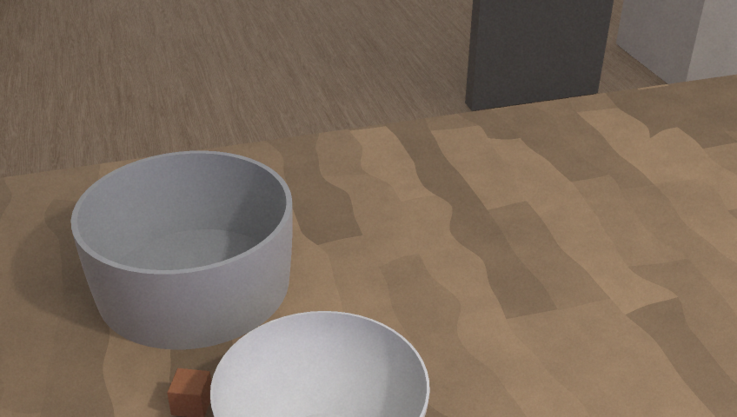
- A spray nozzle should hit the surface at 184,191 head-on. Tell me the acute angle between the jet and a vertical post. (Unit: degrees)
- about 86°
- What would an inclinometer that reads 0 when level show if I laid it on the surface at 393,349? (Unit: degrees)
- about 74°
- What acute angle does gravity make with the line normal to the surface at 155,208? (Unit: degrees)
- about 85°
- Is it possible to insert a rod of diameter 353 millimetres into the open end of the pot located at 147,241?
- nope
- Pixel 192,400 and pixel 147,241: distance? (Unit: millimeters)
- about 229 millimetres
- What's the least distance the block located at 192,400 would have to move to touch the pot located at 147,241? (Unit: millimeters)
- about 42 millimetres
